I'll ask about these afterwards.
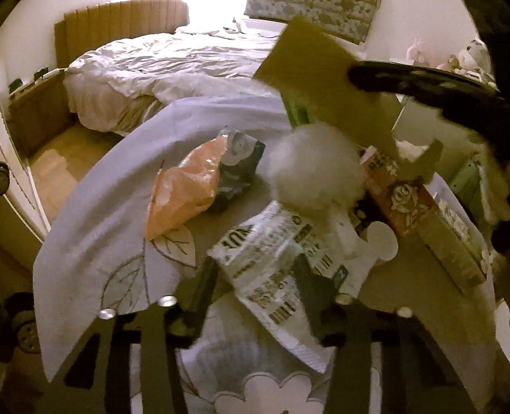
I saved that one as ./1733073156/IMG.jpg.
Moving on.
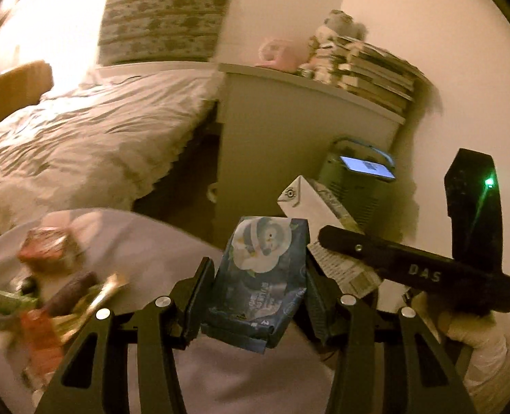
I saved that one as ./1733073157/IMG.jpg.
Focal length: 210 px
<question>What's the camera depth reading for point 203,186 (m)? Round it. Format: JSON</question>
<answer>{"result_m": 1.26}</answer>
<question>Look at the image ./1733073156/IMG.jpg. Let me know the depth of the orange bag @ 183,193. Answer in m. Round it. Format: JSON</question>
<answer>{"result_m": 0.14}</answer>
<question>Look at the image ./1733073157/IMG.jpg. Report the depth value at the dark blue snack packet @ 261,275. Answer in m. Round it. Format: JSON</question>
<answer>{"result_m": 0.11}</answer>
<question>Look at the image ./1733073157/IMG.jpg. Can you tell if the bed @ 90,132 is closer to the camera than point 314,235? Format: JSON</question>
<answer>{"result": false}</answer>
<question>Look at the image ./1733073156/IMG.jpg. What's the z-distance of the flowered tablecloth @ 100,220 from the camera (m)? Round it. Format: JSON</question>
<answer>{"result_m": 0.14}</answer>
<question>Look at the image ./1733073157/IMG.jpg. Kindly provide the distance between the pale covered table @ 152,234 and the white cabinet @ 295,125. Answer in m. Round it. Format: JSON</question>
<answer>{"result_m": 0.50}</answer>
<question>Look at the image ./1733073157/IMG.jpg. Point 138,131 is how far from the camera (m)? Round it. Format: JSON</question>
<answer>{"result_m": 0.68}</answer>
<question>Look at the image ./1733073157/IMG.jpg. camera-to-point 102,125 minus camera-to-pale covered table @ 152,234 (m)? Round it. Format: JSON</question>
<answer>{"result_m": 0.50}</answer>
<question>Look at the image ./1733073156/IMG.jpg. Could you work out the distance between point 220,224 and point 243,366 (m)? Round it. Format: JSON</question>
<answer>{"result_m": 0.10}</answer>
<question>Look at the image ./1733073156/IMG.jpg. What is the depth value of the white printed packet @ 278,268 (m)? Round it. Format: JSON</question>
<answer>{"result_m": 0.11}</answer>
